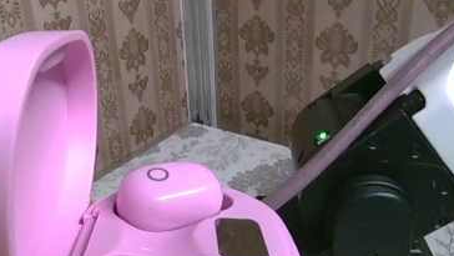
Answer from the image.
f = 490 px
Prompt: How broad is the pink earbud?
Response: The physical width of the pink earbud comes out to 1.3 centimetres.

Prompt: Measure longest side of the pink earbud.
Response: A ruler laid along the pink earbud would read about 2.0 centimetres.

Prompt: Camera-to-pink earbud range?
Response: In camera coordinates, the pink earbud has a depth of 8.9 centimetres.

